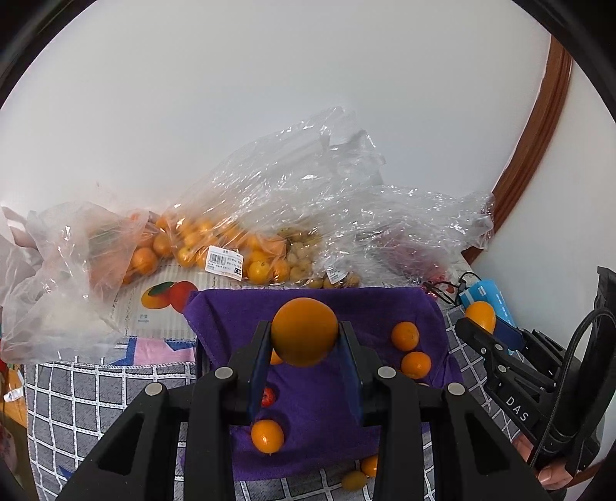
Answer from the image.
The spot at (300,315) is at a depth of 10.6 cm.
The spot at (372,294) is at a depth of 32.3 cm.
The spot at (397,102) is at a depth of 27.7 cm.
The spot at (390,362) is at a depth of 28.4 cm.
The spot at (387,360) is at a depth of 28.6 cm.
